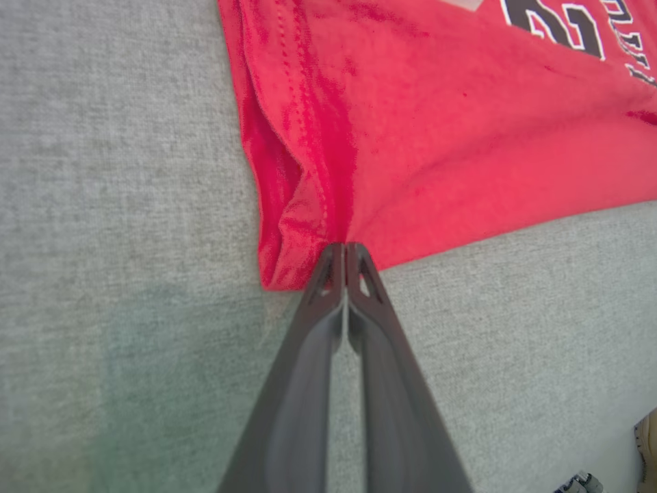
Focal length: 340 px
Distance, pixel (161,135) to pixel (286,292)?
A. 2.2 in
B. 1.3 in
A
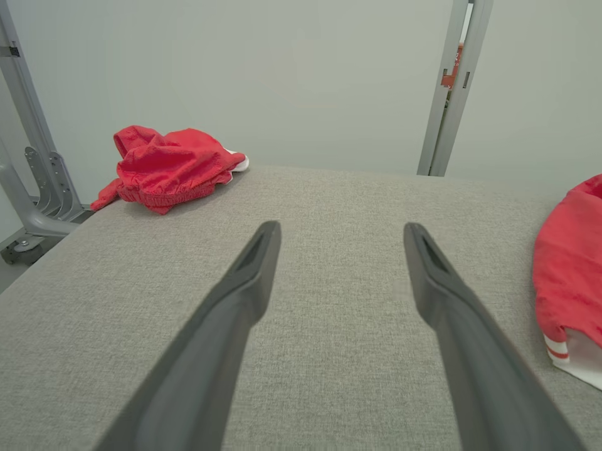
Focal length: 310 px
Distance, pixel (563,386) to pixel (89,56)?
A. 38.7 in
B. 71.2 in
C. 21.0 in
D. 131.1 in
A
